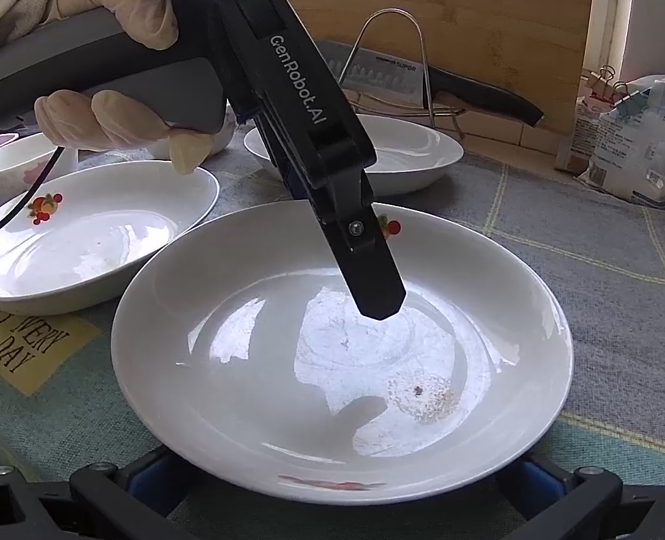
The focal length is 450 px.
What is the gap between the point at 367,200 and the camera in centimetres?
14.1

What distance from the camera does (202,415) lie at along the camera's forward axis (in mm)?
146

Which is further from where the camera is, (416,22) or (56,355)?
(416,22)

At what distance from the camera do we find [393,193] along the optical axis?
327mm

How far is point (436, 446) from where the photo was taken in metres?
0.144

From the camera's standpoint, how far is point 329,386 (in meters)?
0.177

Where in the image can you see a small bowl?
[17,164]

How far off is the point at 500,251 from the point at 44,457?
221 millimetres

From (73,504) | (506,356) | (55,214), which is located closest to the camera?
(73,504)

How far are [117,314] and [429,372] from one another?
0.126 metres

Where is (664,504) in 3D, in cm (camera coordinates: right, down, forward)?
(6.0, 4.0, 5.9)

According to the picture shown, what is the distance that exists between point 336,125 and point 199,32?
0.085m

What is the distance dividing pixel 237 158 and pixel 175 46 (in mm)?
269

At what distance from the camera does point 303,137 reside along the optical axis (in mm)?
115

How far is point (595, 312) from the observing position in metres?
0.232

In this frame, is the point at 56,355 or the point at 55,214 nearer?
the point at 56,355

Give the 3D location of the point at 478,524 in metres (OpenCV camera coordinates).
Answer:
(0.048, 0.082, 0.128)

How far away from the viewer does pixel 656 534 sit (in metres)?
0.049
